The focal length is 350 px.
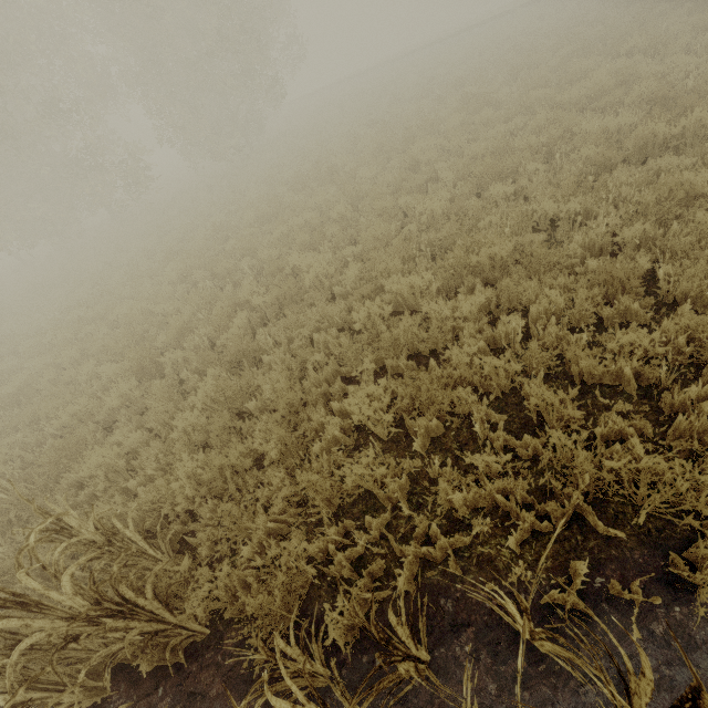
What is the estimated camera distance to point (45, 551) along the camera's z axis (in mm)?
4645

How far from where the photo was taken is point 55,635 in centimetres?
274

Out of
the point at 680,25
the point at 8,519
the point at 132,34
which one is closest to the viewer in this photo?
the point at 8,519

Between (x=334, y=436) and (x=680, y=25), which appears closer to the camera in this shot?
(x=334, y=436)

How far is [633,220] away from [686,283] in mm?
1529

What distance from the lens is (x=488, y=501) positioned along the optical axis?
3.29 m

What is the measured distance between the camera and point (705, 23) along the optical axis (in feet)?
31.9

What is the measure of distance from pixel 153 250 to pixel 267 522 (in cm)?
1366

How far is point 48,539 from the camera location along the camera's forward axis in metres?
3.46

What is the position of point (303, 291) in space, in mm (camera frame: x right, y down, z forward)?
(-1053, -1307, 7402)

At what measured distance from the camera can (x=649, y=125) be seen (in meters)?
6.20

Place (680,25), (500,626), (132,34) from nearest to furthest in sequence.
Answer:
(500,626), (680,25), (132,34)

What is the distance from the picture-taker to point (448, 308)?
5094mm

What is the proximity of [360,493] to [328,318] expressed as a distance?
314 centimetres

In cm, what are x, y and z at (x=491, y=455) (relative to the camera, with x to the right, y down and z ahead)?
(137, 101, 353)

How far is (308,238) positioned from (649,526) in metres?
7.99

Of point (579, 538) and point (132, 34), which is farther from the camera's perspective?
point (132, 34)

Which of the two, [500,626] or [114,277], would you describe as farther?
[114,277]

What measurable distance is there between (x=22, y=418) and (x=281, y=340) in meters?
6.00

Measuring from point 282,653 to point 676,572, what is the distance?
10.3 ft

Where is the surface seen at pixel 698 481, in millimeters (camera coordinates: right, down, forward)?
(2510, 931, 2578)

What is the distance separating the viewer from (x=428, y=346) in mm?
4984

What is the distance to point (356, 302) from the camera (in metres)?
6.12
